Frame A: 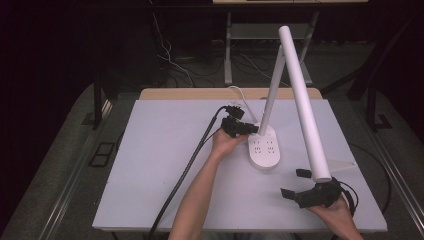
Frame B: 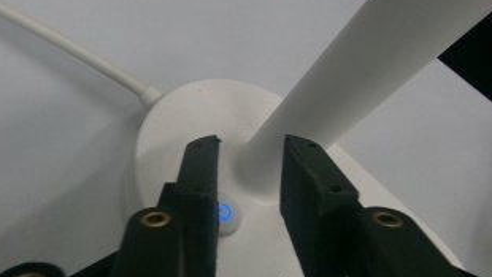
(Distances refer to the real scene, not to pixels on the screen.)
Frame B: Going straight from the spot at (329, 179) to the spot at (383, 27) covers thirty-seven millimetres.
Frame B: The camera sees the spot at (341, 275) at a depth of seventy-eight millimetres.
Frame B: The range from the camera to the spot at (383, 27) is eighty-one millimetres.
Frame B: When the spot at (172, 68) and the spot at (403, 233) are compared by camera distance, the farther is the spot at (172, 68).
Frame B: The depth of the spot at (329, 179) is seventy-six millimetres.
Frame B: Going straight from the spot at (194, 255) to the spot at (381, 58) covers sixty-four millimetres.
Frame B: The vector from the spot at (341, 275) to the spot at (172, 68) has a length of one hundred fifty-two millimetres.
